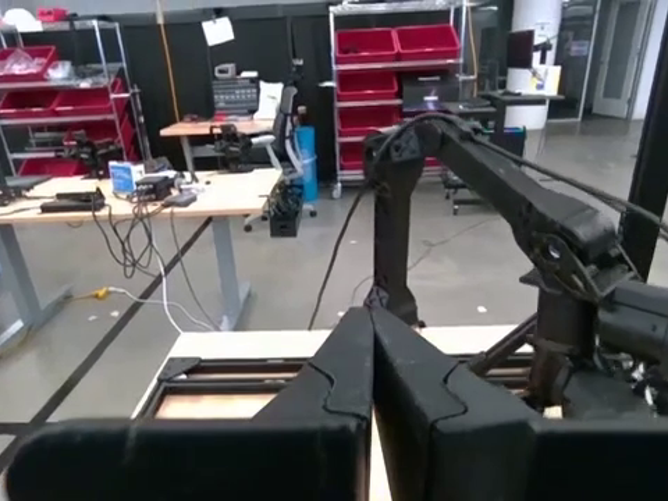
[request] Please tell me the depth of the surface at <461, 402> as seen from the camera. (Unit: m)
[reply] About 0.063 meters from the camera.
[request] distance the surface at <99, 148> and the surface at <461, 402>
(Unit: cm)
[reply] Around 290.6 centimeters.
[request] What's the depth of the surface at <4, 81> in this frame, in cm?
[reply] Somewhere near 429.8 centimeters.
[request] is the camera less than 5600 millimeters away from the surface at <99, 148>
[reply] yes
